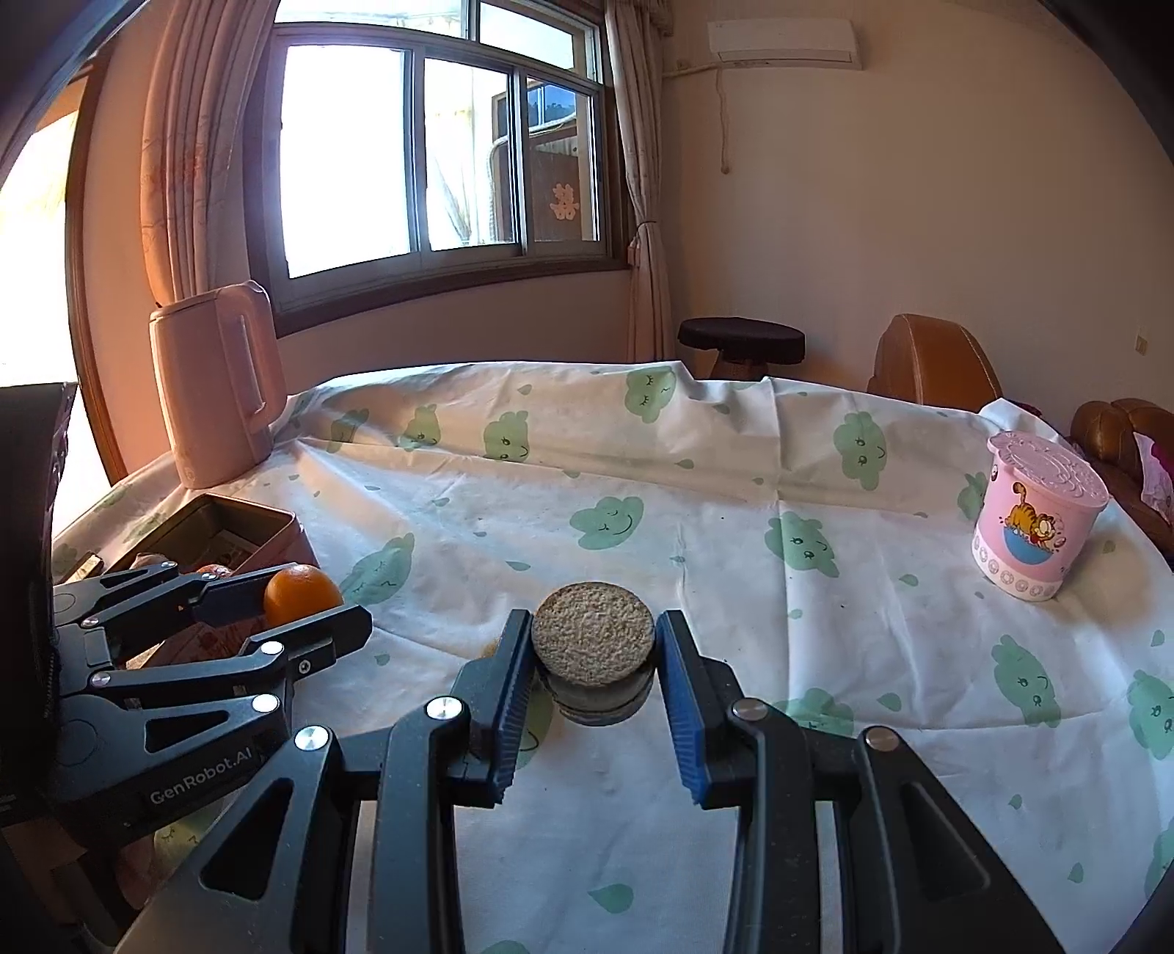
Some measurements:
If depth is the z coordinate along the optical axis, pointing away from the lens, is the depth of the dark stool at (748, 346) lower than that of the pink kettle at (238, 365)?
Options: no | yes
-> no
Would the pink kettle at (238, 365) need a longer hook than the dark stool at (748, 346) to pull it in to the camera?
Options: yes | no
-> no
Pushing the round grainy cake at (593, 630) in a straight line until it touches the pink kettle at (238, 365): which way does the round grainy cake at (593, 630) travel in the camera's view, left or right?
Options: right | left
-> left
